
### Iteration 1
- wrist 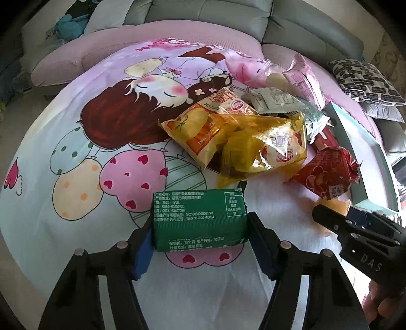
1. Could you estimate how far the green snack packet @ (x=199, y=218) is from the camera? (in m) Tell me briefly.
That's 0.101 m.
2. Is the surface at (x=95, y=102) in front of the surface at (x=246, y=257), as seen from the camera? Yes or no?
No.

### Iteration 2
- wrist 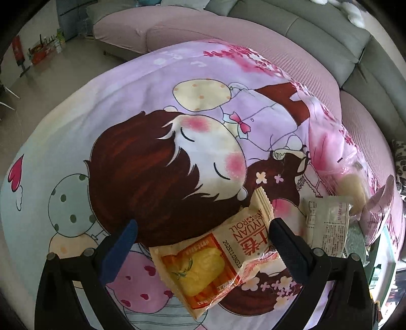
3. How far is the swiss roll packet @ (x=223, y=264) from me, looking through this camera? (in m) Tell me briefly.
Depth: 0.089 m.

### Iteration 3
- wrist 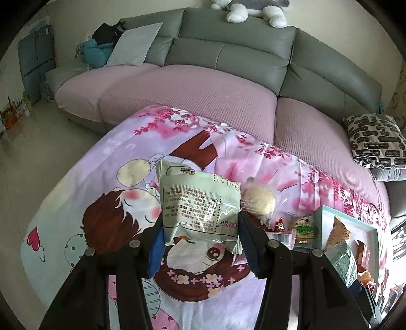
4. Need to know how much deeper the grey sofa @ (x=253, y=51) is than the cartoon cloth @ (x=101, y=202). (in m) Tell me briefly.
Close to 0.453 m.
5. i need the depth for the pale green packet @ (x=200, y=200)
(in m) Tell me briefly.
Around 0.104 m.
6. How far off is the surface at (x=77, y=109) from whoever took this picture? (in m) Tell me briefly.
The depth is 0.680 m.

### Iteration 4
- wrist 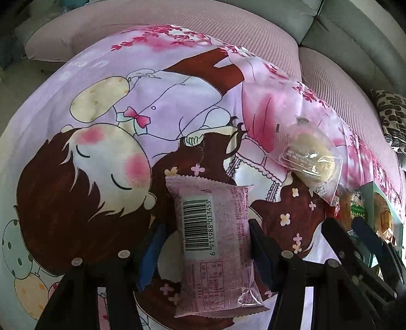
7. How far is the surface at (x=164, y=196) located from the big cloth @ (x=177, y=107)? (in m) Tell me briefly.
I get 0.083 m.
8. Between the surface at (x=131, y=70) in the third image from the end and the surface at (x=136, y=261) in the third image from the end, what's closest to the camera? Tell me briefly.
Going with the surface at (x=136, y=261) in the third image from the end.
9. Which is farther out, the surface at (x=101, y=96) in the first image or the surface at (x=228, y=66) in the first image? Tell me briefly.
Looks like the surface at (x=228, y=66) in the first image.
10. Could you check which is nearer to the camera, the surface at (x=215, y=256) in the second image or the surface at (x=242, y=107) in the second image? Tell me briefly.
Going with the surface at (x=215, y=256) in the second image.
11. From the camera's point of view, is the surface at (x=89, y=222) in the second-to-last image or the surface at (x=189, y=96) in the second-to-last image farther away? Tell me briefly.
I think the surface at (x=189, y=96) in the second-to-last image.
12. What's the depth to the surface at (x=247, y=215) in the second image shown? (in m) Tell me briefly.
I'd estimate 0.110 m.
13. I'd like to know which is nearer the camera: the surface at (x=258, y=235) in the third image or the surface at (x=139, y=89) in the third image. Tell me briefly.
The surface at (x=258, y=235) in the third image is nearer the lens.
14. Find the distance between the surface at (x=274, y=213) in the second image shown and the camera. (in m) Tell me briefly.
0.138 m from the camera.
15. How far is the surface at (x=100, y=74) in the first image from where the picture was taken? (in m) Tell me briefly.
It's roughly 0.196 m from the lens.
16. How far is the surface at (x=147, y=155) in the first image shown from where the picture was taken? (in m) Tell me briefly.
The camera is 0.140 m from the surface at (x=147, y=155) in the first image shown.
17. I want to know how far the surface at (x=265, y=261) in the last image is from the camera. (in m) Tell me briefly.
It's roughly 0.073 m from the lens.
